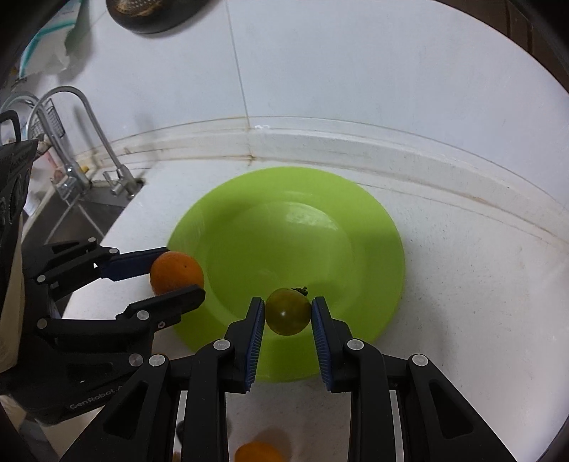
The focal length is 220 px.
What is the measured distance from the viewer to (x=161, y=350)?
153 mm

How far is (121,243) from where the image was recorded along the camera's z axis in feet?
0.76

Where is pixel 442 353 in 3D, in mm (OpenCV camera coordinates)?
(128, 90, 131)

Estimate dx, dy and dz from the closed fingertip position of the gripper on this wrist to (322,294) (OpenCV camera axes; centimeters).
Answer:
(2.7, 0.3, 4.0)

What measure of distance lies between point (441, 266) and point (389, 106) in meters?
0.18

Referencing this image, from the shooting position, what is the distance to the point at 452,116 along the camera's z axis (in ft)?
0.55

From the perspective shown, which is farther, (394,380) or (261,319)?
(261,319)

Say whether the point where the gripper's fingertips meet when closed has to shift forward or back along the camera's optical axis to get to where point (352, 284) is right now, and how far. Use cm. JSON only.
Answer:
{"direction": "forward", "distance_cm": 3.9}

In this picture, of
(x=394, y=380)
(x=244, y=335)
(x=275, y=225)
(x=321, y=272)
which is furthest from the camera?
(x=275, y=225)

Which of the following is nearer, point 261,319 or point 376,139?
point 261,319

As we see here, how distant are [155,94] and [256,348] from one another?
38.5cm

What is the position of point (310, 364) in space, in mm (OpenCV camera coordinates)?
(15, 79, 128)

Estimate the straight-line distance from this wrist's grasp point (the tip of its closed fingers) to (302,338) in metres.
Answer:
0.04

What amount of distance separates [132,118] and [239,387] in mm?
465

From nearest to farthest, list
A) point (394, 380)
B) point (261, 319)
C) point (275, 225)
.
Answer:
1. point (394, 380)
2. point (261, 319)
3. point (275, 225)

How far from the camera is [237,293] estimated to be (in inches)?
6.97

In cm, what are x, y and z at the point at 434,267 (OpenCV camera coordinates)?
(14.2, 2.3, 17.7)

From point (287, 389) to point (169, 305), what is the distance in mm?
100

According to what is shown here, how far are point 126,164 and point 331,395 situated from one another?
1.797ft

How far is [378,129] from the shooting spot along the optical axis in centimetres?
22.5

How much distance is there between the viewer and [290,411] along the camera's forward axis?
123 mm

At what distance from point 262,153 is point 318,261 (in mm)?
187

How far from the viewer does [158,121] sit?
0.29 meters

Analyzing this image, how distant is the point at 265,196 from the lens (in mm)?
233

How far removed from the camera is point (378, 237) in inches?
7.20

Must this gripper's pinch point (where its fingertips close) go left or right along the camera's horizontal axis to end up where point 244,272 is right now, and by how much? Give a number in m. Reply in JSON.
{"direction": "left", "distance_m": 0.039}

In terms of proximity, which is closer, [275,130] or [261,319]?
[261,319]
